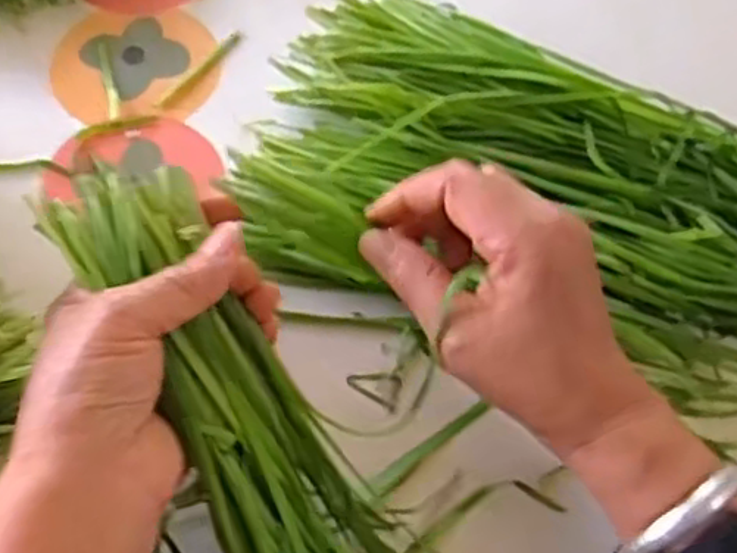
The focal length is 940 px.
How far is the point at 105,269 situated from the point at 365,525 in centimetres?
15.0

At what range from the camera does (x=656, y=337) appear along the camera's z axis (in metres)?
0.442

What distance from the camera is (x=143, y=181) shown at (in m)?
0.374

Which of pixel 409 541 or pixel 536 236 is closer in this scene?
pixel 536 236

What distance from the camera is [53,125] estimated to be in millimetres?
499

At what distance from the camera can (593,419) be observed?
0.352 meters

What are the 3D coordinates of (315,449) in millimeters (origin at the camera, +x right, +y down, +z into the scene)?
(-22, 72, 384)

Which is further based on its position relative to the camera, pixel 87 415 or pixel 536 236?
pixel 536 236

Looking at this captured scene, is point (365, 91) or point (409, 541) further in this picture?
point (365, 91)

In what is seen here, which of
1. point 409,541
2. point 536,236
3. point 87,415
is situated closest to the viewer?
point 87,415

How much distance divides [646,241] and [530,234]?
135 millimetres

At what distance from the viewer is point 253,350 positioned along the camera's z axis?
1.231 ft

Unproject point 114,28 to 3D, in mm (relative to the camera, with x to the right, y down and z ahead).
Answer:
(-149, -144, 542)

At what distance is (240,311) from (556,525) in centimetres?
16.3

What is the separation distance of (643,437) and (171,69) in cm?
33.1

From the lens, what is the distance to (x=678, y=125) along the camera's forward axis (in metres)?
0.483

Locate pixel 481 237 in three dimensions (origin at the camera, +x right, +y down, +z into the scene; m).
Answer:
(0.042, -0.014, 0.358)

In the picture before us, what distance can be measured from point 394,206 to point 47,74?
0.833ft

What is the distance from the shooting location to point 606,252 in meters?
0.455

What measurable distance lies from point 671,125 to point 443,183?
173 mm

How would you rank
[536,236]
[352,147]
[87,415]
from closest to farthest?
[87,415], [536,236], [352,147]

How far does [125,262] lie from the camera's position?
0.357 m

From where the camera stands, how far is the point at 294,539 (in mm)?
344
